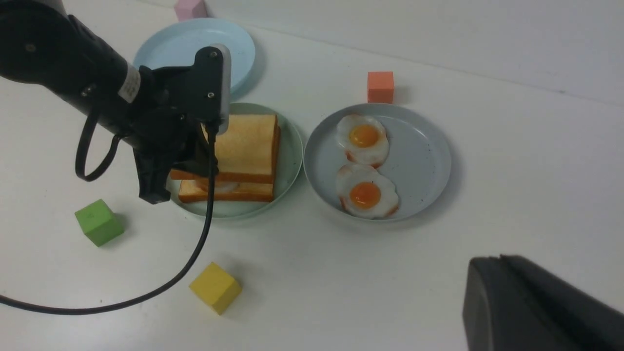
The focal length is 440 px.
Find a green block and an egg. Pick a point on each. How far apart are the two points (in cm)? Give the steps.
Green block: at (100, 225), depth: about 50.9 cm
Egg: at (364, 189), depth: about 55.1 cm
Gap across the image: about 31.0 cm
Depth gap = 55.1 - 50.9 = 4.2 cm
Straight-line distance = sqrt(gap across the image^2 + depth gap^2) = sqrt(31.0^2 + 4.2^2) = 31.3 cm
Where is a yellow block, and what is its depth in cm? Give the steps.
Location: (215, 286)
Edge pixels: (200, 274), (232, 301)
Size in the image = sqrt((232 - 200)^2 + (301 - 274)^2) = 42 px
True size: about 4.6 cm
Depth = focal length * true size / size in the image = 440 * 4.6 / 42 = 48.2 cm
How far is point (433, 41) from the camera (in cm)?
64.5
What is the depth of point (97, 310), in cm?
48.9
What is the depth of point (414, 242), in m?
0.521
